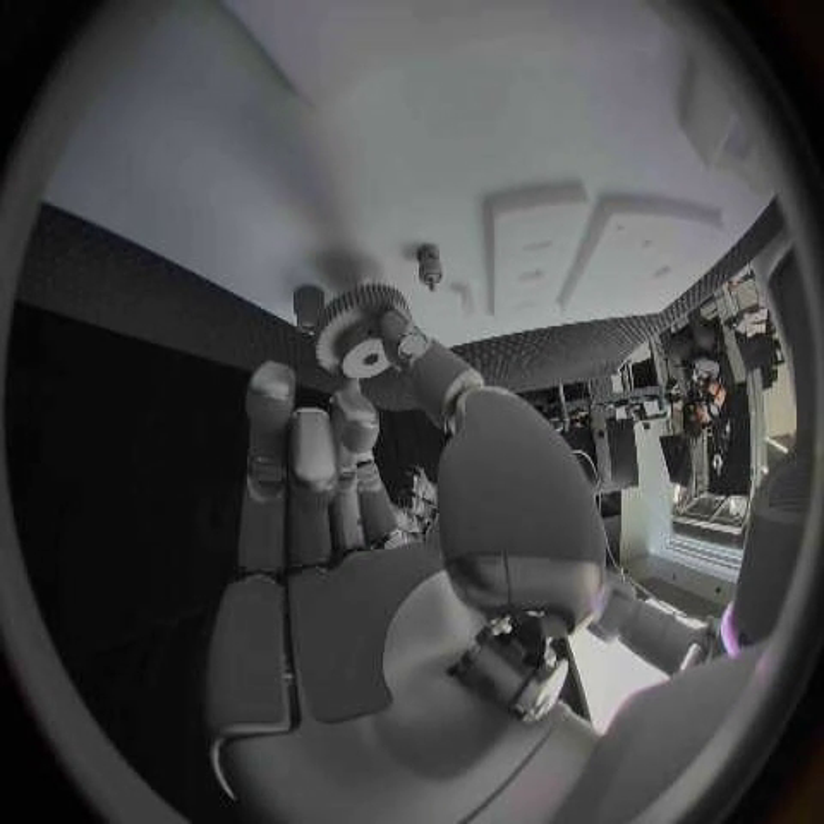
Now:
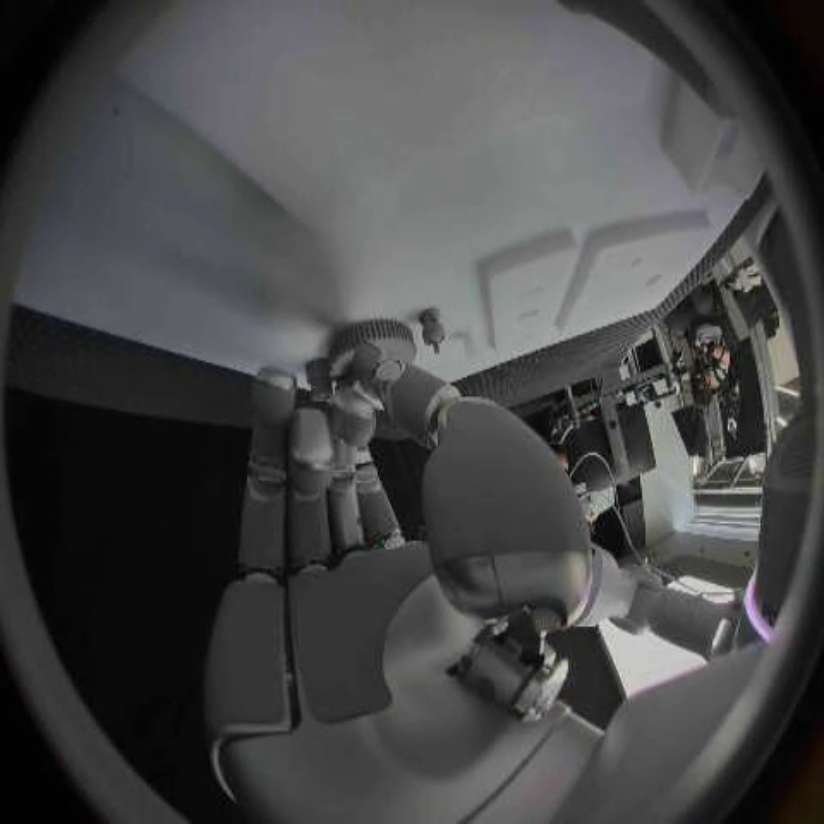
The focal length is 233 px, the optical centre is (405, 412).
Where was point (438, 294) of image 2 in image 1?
[439, 229]
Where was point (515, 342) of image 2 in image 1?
[515, 310]
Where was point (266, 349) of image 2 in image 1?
[261, 268]
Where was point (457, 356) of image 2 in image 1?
[454, 313]
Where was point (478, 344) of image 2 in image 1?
[476, 303]
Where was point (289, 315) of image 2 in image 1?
[283, 224]
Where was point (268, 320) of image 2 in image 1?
[261, 227]
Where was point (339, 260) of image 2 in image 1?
[340, 165]
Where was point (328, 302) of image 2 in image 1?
[325, 216]
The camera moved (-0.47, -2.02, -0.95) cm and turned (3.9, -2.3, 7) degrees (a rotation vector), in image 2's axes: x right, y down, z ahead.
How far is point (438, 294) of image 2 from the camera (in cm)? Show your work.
Same point in image 1: (439, 229)
Lens distortion: too large to triangulate
Depth by eye ~ 12.4 cm
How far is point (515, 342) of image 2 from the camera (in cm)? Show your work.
Same point in image 1: (515, 310)
Lens distortion: too large to triangulate
Depth by eye ~ 19.7 cm
